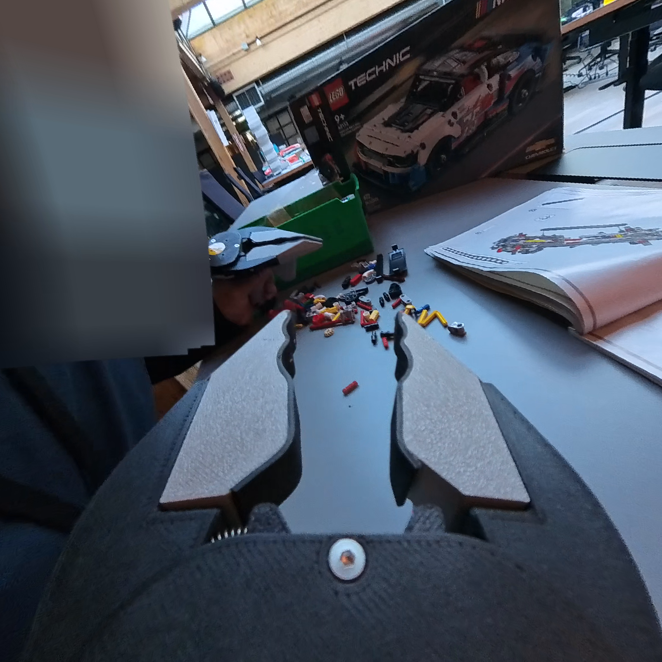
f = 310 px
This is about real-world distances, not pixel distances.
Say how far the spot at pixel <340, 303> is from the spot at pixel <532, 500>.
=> 37.3 cm.
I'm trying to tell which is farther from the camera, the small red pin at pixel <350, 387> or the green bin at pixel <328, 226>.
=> The green bin.
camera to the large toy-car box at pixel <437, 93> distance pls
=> 56.1 cm.
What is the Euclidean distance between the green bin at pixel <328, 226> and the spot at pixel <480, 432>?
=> 47.7 cm.
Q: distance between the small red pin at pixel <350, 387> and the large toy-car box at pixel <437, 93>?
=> 57.5 cm.
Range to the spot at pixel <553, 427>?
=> 17.2 cm.
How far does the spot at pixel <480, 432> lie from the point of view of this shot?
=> 7.4 cm.
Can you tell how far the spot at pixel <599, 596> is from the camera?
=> 4.5 cm.
